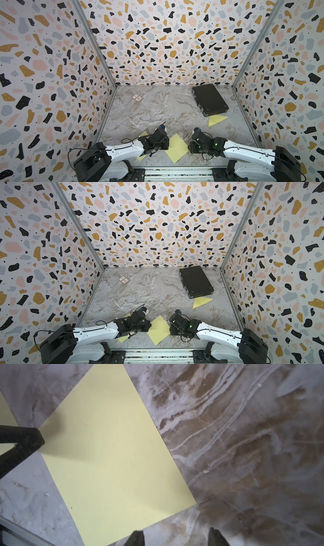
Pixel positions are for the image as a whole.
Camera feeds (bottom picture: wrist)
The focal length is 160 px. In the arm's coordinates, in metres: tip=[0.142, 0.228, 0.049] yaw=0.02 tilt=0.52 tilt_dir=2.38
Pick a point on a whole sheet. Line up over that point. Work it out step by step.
Whole sheet: at (111, 453)
Where the gripper would land: (195, 509)
Error right in the picture ≈ -0.082 m
Error up in the picture ≈ 0.039 m
Picture right, in the arm's axes = (cos(yaw), sin(yaw)) = (cos(0.02), sin(0.02)) = (1.000, 0.020)
Picture up, in the arm's axes = (-sin(yaw), cos(yaw)) = (-0.020, 1.000)
Move = error right × picture right + error up × picture up = -0.082 × (1.000, 0.020) + 0.039 × (-0.020, 1.000) = (-0.083, 0.037) m
New position = tip + move = (0.142, 0.228) + (-0.083, 0.037) = (0.059, 0.265) m
Distance to move = √((-0.083)² + 0.037²) = 0.091 m
Already lined up (within 0.02 m)? 0.091 ≥ 0.02, so no
